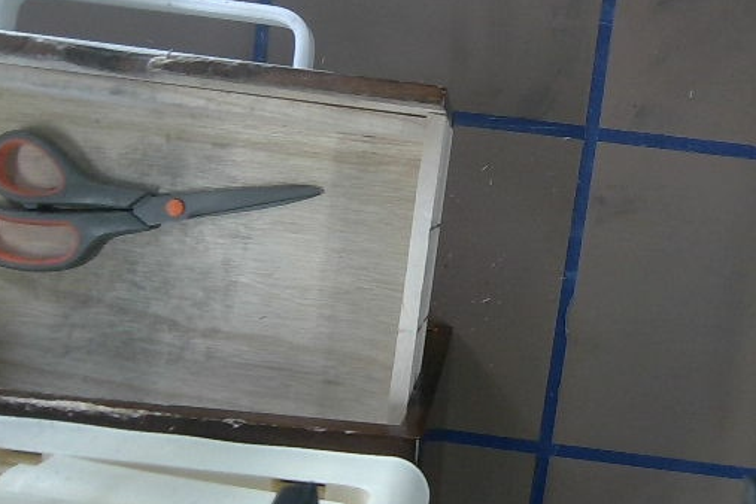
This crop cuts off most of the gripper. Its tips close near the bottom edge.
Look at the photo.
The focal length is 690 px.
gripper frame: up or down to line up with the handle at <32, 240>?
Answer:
up
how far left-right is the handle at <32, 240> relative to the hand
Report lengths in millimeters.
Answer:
266 mm left
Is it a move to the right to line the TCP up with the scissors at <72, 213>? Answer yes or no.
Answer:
no
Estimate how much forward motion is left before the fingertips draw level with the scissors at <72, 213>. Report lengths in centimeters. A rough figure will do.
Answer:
22 cm
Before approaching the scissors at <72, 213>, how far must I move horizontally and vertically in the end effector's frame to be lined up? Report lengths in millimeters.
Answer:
235 mm left / 53 mm up
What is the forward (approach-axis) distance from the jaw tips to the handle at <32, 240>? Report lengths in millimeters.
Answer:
235 mm
